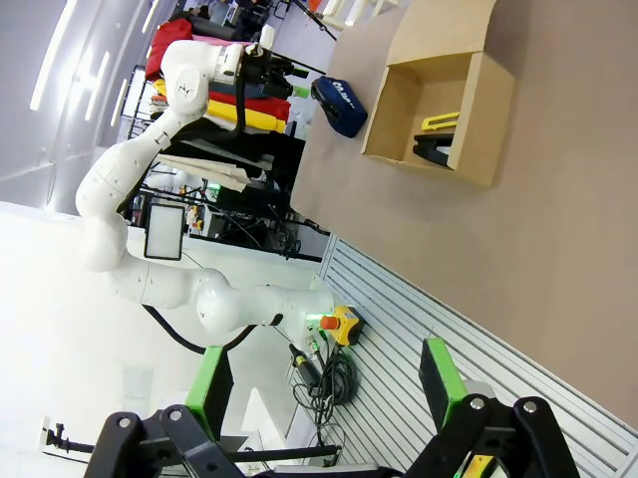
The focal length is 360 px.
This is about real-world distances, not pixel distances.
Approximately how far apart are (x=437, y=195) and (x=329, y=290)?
0.562 m

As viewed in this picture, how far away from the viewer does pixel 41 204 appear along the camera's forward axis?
3187mm

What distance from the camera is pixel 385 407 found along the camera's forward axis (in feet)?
2.582

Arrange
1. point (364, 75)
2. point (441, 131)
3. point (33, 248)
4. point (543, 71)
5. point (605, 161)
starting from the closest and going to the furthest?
1. point (605, 161)
2. point (543, 71)
3. point (441, 131)
4. point (364, 75)
5. point (33, 248)

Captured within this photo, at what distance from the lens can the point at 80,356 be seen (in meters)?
1.412

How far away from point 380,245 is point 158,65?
68.79 inches

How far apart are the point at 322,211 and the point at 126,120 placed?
699.4 centimetres

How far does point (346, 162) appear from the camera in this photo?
865 mm

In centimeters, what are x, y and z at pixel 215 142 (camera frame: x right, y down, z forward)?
(-57.9, -58.2, 191.1)

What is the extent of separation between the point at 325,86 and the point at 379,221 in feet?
1.227

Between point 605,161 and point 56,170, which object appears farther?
point 56,170

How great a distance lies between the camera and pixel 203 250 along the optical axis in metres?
1.213

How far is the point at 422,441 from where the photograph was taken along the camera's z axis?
66.6 cm

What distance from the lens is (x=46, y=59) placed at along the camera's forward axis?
2188mm

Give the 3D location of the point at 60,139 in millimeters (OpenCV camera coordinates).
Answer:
(-3033, -1255, 3335)

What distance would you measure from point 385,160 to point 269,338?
3.299ft

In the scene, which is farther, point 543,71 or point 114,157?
point 114,157

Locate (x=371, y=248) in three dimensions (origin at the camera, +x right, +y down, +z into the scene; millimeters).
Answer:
(105, 3, 725)

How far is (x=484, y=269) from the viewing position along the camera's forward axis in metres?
0.475

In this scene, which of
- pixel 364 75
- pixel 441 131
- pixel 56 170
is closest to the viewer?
pixel 441 131

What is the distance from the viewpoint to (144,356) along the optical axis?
1.565 m

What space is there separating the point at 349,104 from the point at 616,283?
25.79 inches
